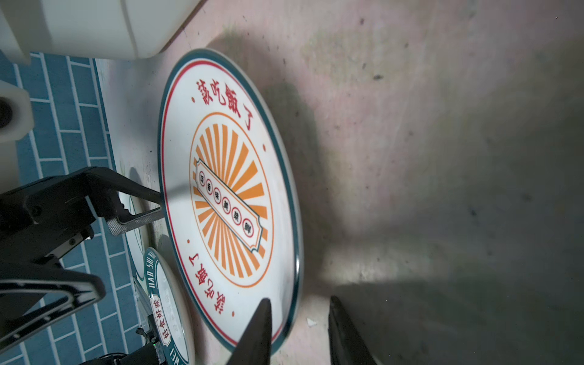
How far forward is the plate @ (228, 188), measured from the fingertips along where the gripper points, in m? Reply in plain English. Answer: For the fingertips to be even with the plate @ (228, 188), the arm must advance 0.058 meters.
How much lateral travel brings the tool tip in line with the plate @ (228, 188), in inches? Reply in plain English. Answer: The lateral move that lines the hand up with the plate @ (228, 188) is 1.7 inches to the left.
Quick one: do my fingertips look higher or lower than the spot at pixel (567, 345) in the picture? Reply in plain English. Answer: The fingertips are higher in the picture.
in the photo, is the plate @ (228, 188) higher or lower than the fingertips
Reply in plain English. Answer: In the photo, the plate @ (228, 188) appears higher than the fingertips.
